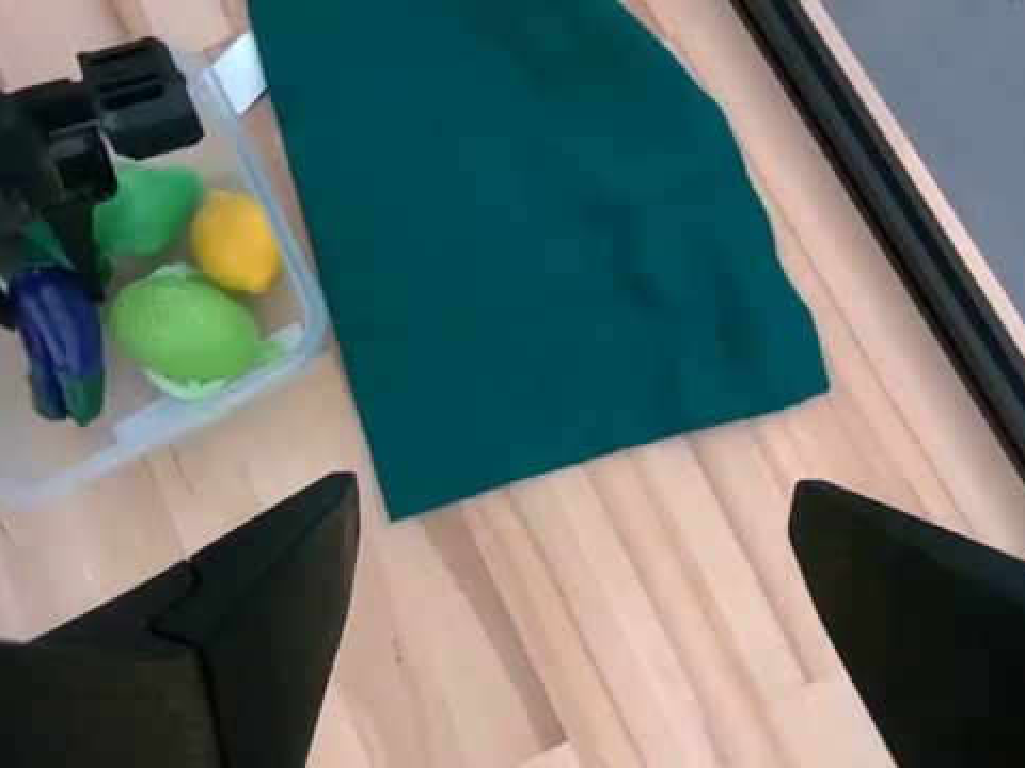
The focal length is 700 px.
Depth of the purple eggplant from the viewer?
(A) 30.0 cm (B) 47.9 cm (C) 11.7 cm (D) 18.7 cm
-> A
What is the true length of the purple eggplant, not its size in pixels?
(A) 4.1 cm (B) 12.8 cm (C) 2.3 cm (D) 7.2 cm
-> D
